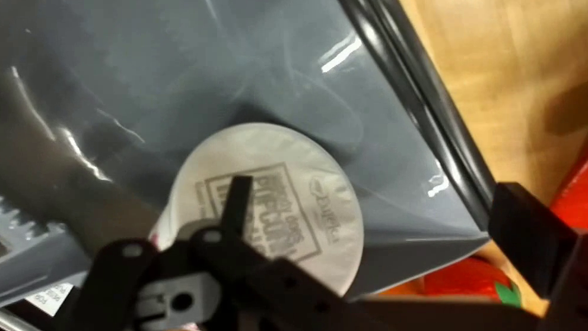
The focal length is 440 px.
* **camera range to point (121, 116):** 9.0 in
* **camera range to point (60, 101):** 8.7 in
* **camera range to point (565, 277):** 3.8 in
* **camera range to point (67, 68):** 8.3 in
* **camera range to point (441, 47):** 6.3 in
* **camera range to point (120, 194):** 9.8 in
